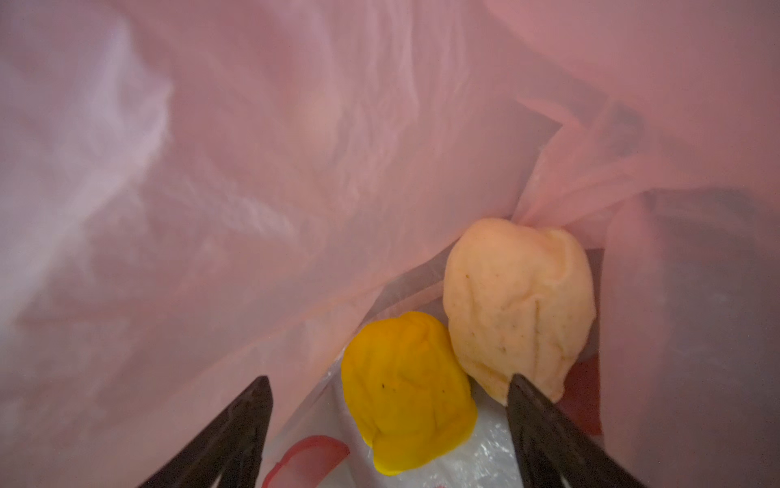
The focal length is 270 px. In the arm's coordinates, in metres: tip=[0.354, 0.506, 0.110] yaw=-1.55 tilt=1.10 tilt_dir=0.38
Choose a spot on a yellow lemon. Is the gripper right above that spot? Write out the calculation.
Yellow lemon: pixel (405, 392)
Spot straight below the gripper: (455, 396)
Gap right in the picture ≈ -0.021 m
Gap up in the picture ≈ 0.002 m
Picture right, in the arm's axes = (cos(yaw), sin(yaw)) = (cos(-1.55), sin(-1.55)) = (0.021, -1.000)
Picture up, in the arm's axes = (-sin(yaw), cos(yaw)) = (1.000, 0.021)
Move = gap right × picture right + gap up × picture up = -0.021 × (0.021, -1.000) + 0.002 × (1.000, 0.021) = (0.002, 0.021) m
Target = tip + move = (0.354, 0.506) + (0.002, 0.021) = (0.356, 0.527) m
Distance to move = √(0.002² + 0.021²) = 0.021 m
Lined up (within 0.02 m)? 0.021 ≥ 0.02, so no
